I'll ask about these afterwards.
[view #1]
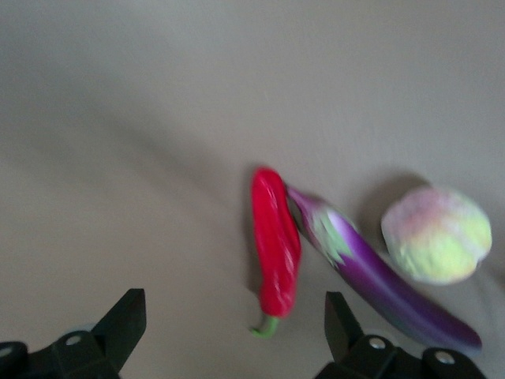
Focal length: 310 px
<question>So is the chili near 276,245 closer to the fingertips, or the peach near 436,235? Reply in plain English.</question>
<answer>The chili sits closer.</answer>
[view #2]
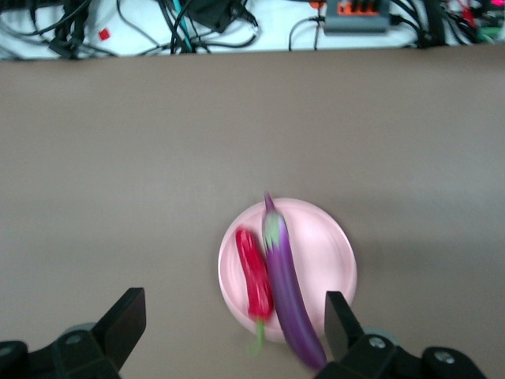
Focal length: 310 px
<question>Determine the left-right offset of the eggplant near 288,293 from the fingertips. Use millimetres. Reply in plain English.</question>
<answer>Maybe 55 mm to the right.</answer>
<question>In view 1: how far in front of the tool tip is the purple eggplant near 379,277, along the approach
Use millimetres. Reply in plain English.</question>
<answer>90 mm in the pointing direction.</answer>
